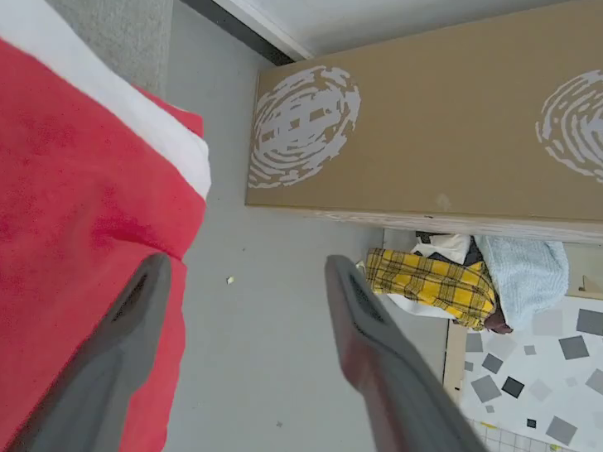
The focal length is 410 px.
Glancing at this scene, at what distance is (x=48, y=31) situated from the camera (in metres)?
0.134

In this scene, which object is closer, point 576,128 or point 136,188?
point 136,188

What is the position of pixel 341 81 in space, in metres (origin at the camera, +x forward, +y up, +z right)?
(0.652, 0.225, 0.059)

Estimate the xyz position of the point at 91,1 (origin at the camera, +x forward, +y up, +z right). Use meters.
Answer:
(0.151, 0.088, -0.082)

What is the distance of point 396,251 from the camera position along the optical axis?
1.004 meters

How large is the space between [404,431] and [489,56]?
0.569 m

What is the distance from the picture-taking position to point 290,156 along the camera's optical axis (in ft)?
2.270

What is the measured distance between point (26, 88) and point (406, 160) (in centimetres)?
51.3

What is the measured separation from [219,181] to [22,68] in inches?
22.06

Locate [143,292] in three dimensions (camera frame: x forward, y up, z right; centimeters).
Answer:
(8.7, -1.5, -3.6)

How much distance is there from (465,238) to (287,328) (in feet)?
1.386

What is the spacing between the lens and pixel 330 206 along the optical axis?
639 mm

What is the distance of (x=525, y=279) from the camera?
2.891ft

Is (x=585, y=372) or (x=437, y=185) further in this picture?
(x=585, y=372)

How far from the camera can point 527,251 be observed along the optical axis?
2.848ft

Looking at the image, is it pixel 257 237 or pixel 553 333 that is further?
pixel 553 333

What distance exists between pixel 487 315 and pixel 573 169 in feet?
1.736

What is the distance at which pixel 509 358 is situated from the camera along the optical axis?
1364mm

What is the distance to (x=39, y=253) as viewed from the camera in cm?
13.7

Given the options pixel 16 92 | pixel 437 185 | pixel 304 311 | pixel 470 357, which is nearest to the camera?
pixel 16 92

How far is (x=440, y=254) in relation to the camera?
94.7cm

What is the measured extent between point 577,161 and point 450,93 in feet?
0.558

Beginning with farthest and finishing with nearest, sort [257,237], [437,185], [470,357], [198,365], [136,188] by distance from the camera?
[470,357]
[257,237]
[198,365]
[437,185]
[136,188]
